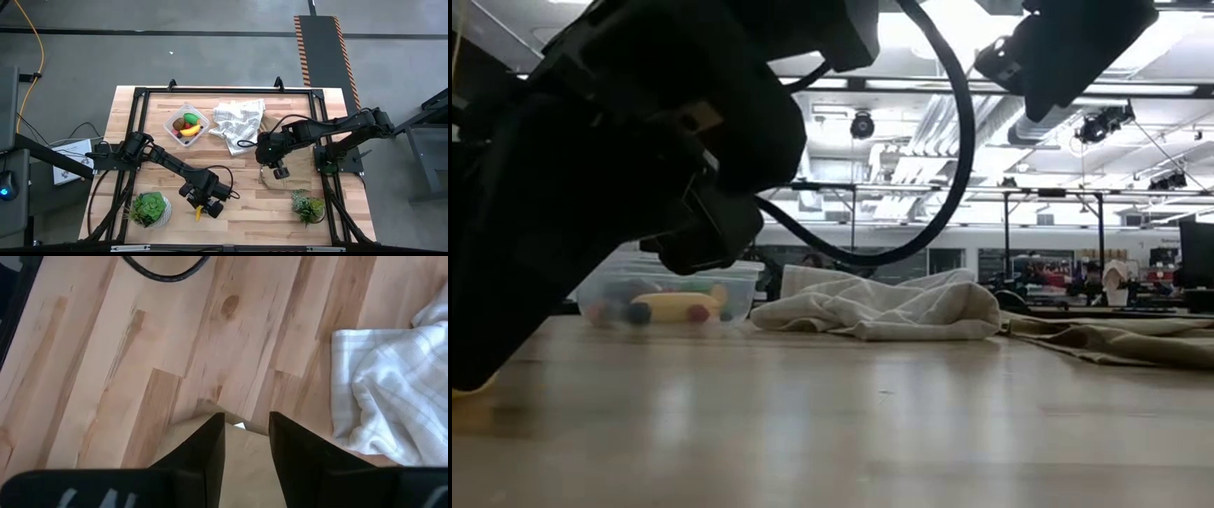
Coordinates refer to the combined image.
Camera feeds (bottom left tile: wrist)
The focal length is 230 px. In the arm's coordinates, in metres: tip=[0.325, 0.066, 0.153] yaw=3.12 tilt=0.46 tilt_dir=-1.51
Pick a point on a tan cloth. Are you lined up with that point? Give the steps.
Tan cloth: at (231, 452)
Where the gripper would land: (242, 412)
Error right in the image ≈ -0.014 m
Error up in the image ≈ -0.045 m
Image right, in the arm's axes = (cos(yaw), sin(yaw)) = (cos(3.12), sin(3.12)) = (-1.000, 0.022)
Image up, in the arm's axes = (-sin(yaw), cos(yaw)) = (-0.022, -1.000)
Move = error right × image right + error up × image up = -0.014 × (-1.000, 0.022) + (-0.045) × (-0.022, -1.000) = (0.015, 0.045) m
Goal = tip + move = (0.325, 0.066) + (0.015, 0.045) = (0.340, 0.111) m
Length of the move = √(0.015² + 0.045²) = 0.047 m
Lined up (within 0.02 m)? 0.047 ≥ 0.02, so no
